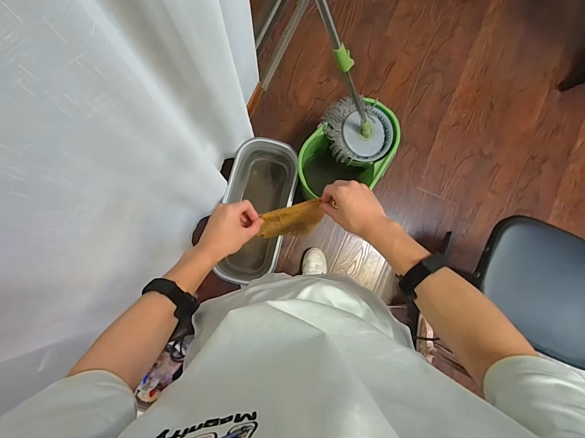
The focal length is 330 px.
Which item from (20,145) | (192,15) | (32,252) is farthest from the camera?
(192,15)

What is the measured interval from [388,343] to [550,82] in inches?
66.68

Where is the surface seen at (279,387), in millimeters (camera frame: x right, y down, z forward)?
(-11, 136, 264)

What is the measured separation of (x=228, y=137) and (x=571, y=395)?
99.0 centimetres

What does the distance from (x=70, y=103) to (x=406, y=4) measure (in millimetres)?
1584

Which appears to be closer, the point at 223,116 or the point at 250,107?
the point at 223,116

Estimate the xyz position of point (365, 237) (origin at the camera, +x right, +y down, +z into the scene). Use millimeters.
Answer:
(110, 27, 488)

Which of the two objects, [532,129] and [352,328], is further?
[532,129]

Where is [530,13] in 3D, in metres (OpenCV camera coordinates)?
(1.081, -0.931, 1.476)

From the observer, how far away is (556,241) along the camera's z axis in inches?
38.19

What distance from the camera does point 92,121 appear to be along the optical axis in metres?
0.431

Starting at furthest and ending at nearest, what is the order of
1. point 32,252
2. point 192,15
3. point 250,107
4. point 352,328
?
point 250,107 → point 192,15 → point 32,252 → point 352,328

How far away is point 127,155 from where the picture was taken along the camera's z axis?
0.644 m

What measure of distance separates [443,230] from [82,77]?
137.9cm

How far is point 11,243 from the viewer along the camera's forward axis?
418mm

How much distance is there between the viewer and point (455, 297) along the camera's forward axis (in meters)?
0.392

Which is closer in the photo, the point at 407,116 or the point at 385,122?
the point at 385,122

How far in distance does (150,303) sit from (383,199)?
1.157 metres

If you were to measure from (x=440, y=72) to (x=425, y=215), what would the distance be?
2.115ft

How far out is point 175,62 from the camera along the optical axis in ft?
2.143

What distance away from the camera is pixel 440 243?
4.592 feet

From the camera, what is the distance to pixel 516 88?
146.4cm

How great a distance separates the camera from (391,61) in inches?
56.88
